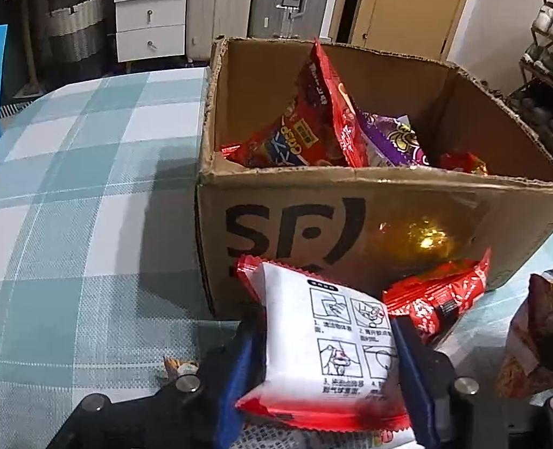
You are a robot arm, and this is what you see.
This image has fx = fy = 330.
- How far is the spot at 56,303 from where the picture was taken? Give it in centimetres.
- Around 22.8 cm.
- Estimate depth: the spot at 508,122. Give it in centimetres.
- Around 23.6 cm.
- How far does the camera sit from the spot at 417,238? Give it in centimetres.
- Around 17.4 cm.
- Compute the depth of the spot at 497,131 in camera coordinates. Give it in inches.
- Around 9.8 in.
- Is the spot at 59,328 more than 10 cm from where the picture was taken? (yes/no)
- Yes.
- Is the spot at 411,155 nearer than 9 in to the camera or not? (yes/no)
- No.
